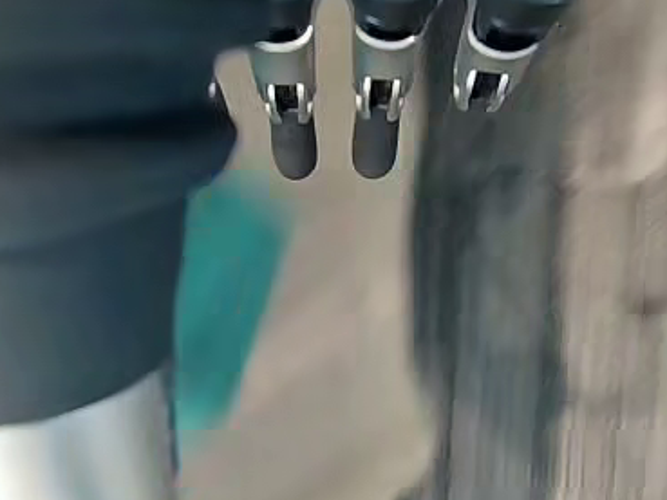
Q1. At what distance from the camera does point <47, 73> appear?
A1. About 0.045 meters.

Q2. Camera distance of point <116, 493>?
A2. About 0.065 meters.

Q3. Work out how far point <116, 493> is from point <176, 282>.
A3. About 0.027 meters.

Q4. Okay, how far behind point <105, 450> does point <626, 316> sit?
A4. About 0.529 meters.

